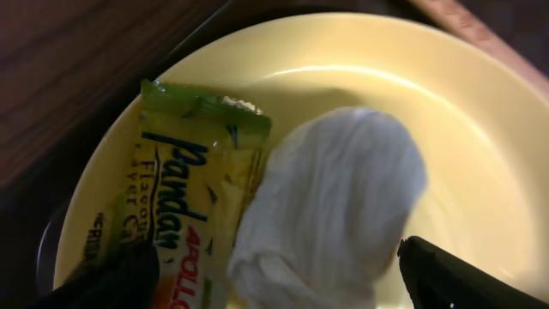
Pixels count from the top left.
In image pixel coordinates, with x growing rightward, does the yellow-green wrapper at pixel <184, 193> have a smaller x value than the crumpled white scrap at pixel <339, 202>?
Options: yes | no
yes
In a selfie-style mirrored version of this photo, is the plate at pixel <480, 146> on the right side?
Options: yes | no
no
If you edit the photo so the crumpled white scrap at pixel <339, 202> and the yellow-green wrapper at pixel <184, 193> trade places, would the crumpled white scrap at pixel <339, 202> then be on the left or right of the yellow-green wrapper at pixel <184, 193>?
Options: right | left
left
